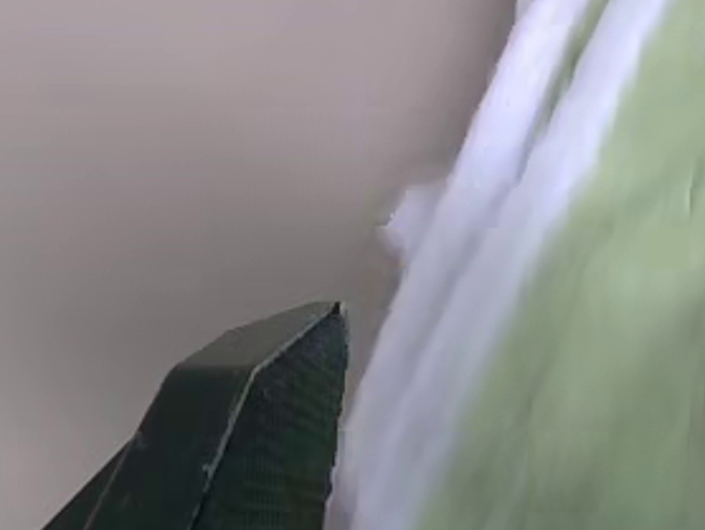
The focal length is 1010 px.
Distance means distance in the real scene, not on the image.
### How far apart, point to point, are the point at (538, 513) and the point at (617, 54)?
approximately 80 millimeters

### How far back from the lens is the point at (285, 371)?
approximately 87 millimeters

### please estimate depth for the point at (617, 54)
approximately 159 millimeters

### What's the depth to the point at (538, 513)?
approximately 117 millimeters

